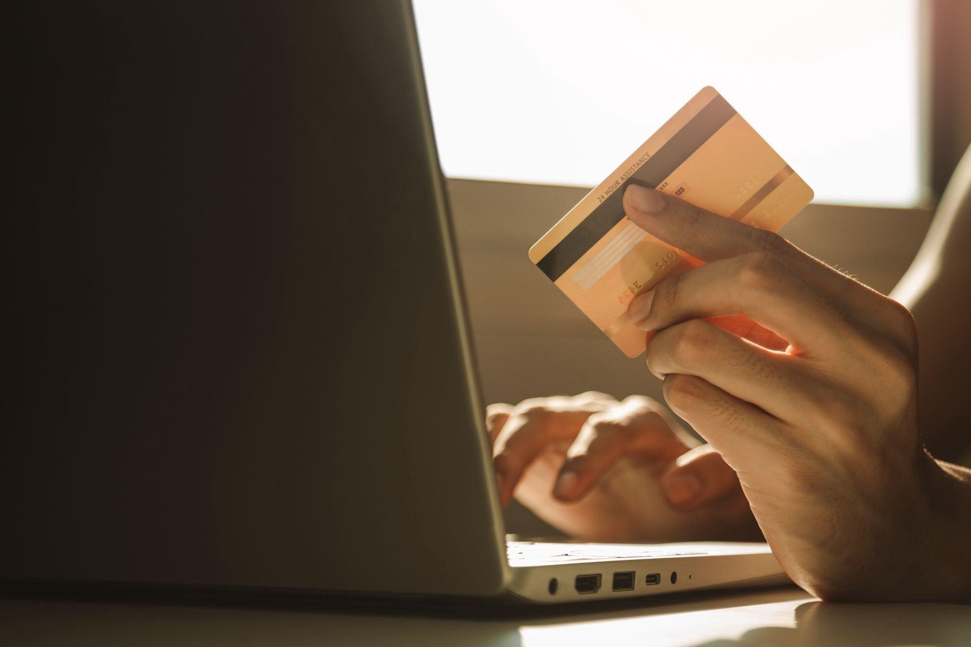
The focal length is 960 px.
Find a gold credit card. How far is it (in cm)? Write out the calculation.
Location: (679, 171)
Endpoints: (564, 291), (758, 136)
Size in pixels = sqrt((758 - 564)**2 + (291 - 136)**2) = 248 px
Real size ~ 8.0 cm
Distance from the camera = focal length * real size / size in pixels = 960 * 8.0 / 248 = 31.0 cm
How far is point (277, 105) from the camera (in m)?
0.228
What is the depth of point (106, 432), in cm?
23.9
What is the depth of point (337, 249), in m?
0.229
